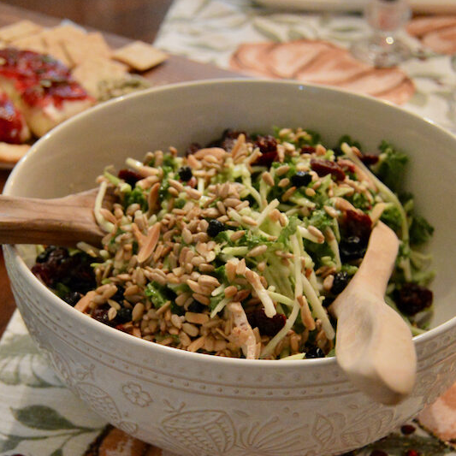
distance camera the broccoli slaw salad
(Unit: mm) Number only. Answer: 526
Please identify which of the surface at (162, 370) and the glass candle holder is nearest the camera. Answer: surface at (162, 370)
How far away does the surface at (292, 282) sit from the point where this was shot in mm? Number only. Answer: 529
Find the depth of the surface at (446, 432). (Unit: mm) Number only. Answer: 562
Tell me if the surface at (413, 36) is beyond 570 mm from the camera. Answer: Yes
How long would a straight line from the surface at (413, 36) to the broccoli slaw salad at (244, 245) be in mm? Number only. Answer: 567
